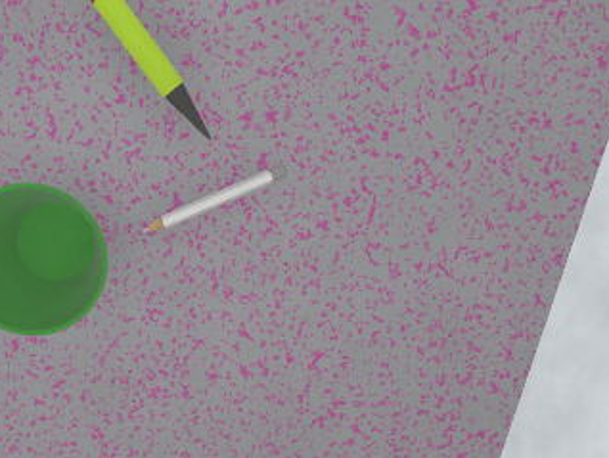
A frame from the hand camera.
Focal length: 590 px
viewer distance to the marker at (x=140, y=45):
38.6 cm.
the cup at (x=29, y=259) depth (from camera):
39.2 cm.
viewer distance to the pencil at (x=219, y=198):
41.7 cm.
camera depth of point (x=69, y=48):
39.0 cm.
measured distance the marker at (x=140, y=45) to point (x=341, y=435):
32.5 cm.
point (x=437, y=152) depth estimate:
46.2 cm.
